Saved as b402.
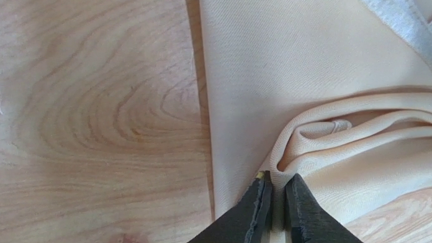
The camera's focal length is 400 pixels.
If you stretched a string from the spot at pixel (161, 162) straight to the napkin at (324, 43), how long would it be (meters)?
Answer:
0.079
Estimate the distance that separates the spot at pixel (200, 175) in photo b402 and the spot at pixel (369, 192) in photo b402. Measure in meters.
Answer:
0.074
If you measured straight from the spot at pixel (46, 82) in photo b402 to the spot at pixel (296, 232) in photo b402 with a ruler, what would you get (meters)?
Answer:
0.091
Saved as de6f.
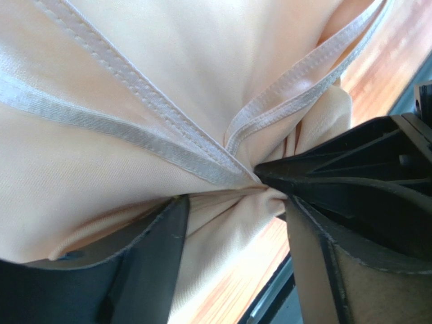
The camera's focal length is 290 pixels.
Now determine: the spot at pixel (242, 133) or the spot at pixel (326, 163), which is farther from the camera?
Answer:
spot at pixel (242, 133)
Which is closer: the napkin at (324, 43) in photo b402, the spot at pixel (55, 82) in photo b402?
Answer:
spot at pixel (55, 82) in photo b402
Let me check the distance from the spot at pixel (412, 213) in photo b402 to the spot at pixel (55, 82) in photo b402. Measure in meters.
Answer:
0.190
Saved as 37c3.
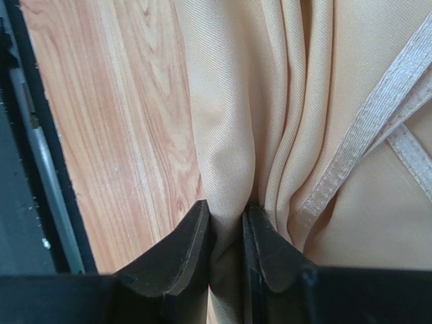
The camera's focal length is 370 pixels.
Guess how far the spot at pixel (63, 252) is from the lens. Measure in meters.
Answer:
0.244
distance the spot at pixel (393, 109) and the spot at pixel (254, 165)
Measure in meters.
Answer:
0.049
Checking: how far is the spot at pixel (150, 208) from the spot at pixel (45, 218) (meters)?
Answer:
0.094
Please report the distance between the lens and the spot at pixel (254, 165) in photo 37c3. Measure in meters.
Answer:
0.131
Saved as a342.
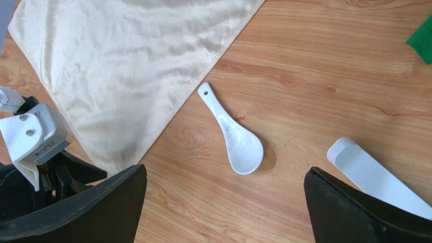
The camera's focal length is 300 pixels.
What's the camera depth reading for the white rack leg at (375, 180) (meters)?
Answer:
0.255
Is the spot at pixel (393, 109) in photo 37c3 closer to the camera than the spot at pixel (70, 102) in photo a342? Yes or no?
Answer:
Yes.
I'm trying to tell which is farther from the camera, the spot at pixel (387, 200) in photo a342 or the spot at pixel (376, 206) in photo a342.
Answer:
spot at pixel (387, 200) in photo a342
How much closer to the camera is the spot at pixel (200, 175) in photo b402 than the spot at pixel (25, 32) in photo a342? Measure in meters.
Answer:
0.459
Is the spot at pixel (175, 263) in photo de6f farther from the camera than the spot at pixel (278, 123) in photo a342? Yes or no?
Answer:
No.
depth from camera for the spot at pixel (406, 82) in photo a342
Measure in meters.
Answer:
0.276
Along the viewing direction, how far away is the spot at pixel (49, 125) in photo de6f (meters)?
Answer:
0.114
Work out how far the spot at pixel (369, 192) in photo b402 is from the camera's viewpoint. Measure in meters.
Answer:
0.168
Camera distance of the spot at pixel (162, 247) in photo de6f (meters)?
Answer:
0.103
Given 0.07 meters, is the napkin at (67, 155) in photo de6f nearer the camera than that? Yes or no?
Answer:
No.
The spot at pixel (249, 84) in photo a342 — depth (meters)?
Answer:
0.355
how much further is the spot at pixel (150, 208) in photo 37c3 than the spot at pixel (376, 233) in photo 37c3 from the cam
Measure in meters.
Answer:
0.056
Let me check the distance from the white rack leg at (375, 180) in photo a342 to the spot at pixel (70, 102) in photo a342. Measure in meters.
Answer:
0.477
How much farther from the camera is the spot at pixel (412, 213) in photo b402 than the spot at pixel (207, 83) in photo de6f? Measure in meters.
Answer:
0.061
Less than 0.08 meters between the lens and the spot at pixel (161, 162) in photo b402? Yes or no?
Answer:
No.
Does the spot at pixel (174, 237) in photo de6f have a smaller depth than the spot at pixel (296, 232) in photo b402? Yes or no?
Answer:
No.
